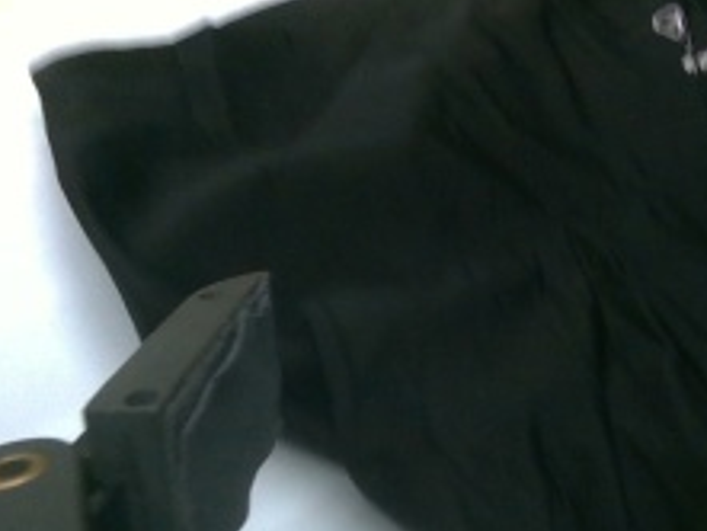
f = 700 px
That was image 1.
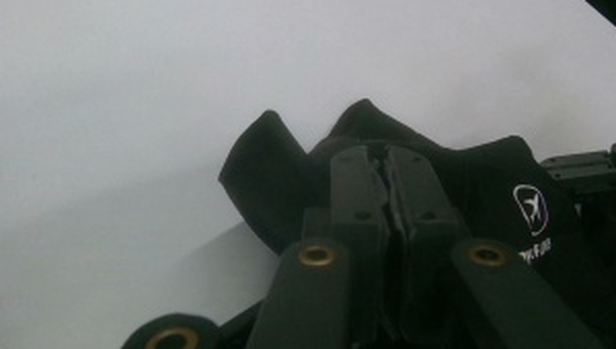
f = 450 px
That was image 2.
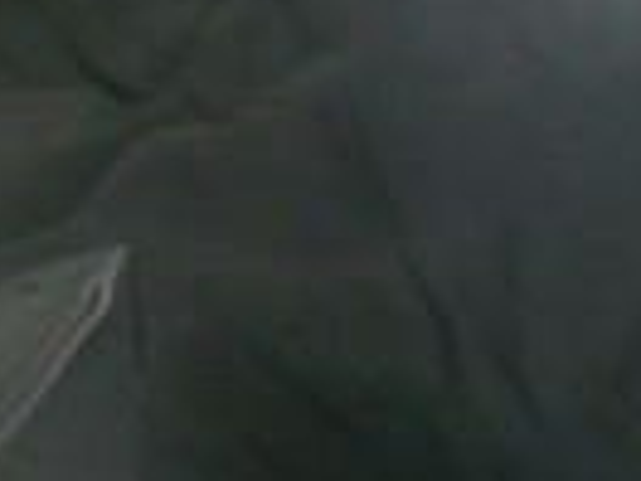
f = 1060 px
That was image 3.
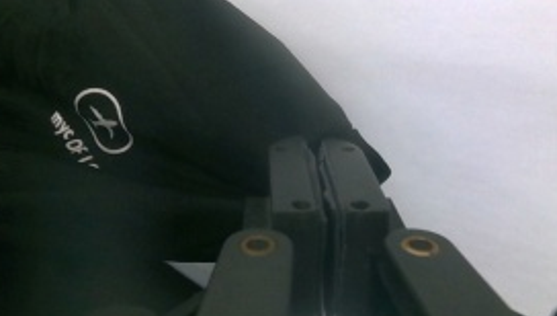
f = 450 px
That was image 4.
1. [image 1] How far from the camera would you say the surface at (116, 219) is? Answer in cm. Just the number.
19.7
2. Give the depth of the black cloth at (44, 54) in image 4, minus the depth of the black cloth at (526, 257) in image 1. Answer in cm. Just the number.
-3.8
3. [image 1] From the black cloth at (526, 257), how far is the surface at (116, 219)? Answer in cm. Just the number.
11.5
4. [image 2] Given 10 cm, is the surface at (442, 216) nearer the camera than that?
Yes.
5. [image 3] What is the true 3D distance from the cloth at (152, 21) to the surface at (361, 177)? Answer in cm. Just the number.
5.1
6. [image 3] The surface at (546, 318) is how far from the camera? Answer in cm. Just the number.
16.4
